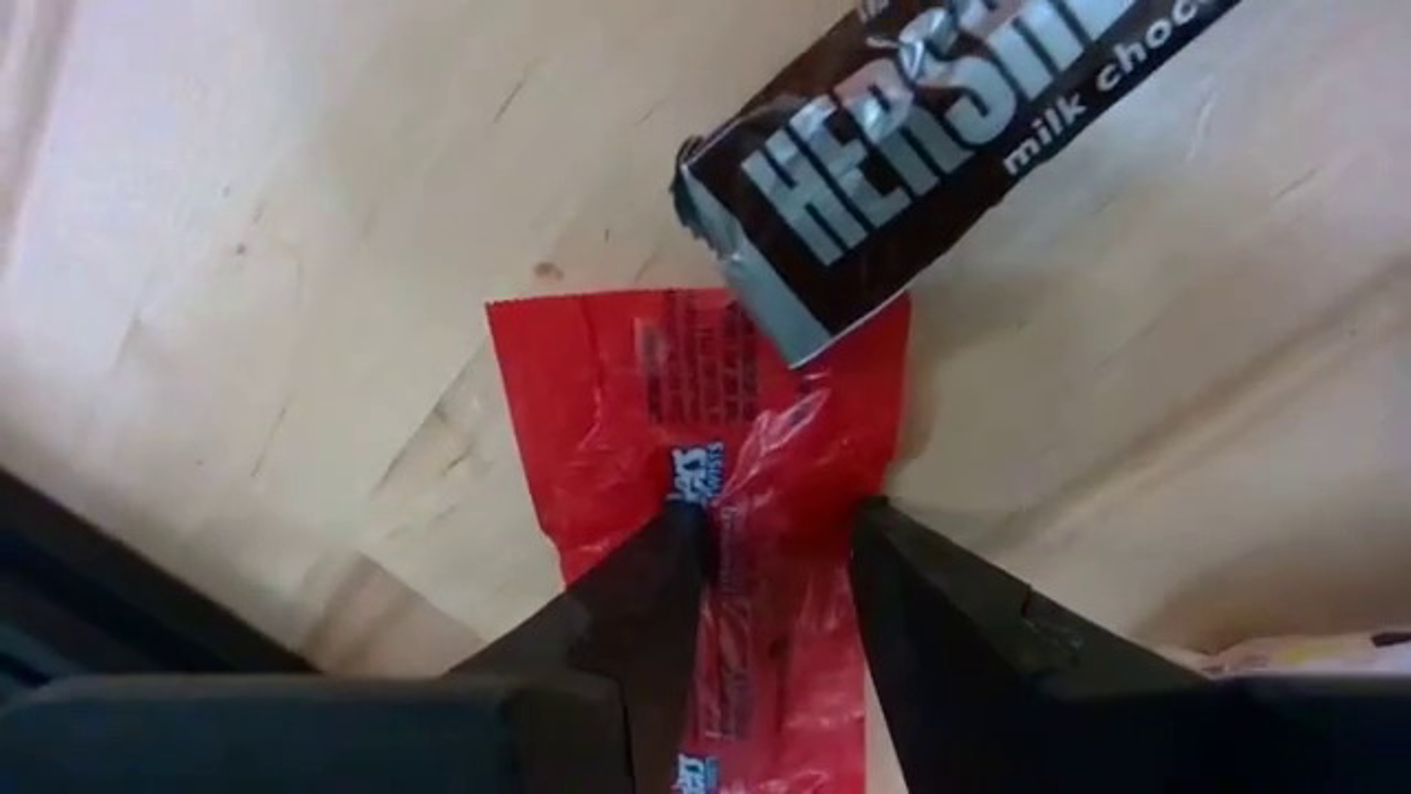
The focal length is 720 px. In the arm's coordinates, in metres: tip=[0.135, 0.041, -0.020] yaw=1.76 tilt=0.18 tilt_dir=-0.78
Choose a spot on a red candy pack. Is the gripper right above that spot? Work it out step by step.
Red candy pack: pixel (664, 409)
Spot straight below the gripper: (777, 528)
Gap right in the image ≈ -0.015 m
Gap up in the image ≈ 0.022 m
Image right, in the arm's axes = (cos(yaw), sin(yaw)) = (cos(1.76), sin(1.76)) = (-0.188, 0.982)
Image up, in the arm's axes = (-sin(yaw), cos(yaw)) = (-0.982, -0.188)
Move = gap right × image right + gap up × image up = -0.015 × (-0.188, 0.982) + 0.022 × (-0.982, -0.188) = (-0.019, -0.019) m
Goal = tip + move = (0.135, 0.041) + (-0.019, -0.019) = (0.116, 0.022) m
Distance to move = √((-0.019)² + (-0.019)²) = 0.027 m
Lined up (within 0.02 m)? 0.027 ≥ 0.02, so no
